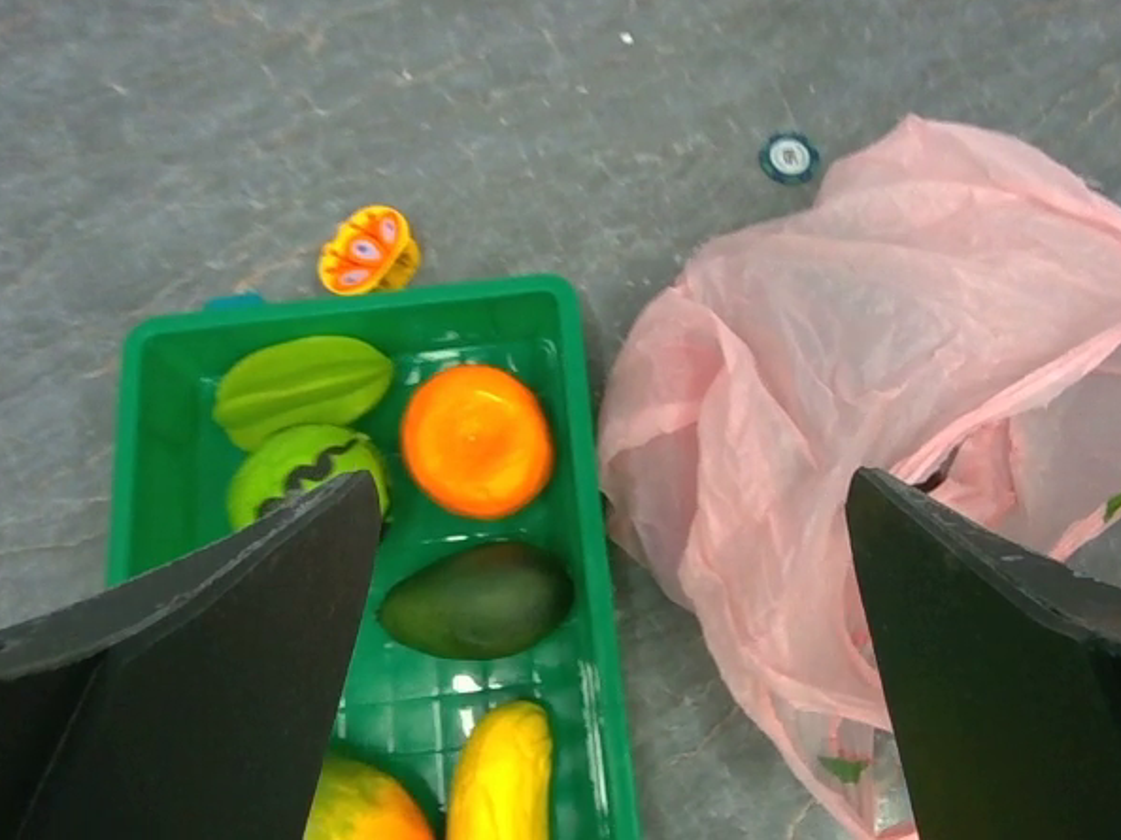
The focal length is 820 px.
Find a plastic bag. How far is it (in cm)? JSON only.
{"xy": [961, 319], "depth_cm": 36.3}
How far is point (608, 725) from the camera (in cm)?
37.6
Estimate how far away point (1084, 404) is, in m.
0.427
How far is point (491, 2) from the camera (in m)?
0.590
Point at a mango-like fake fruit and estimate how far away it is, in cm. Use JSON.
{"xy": [506, 759], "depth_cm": 38.8}
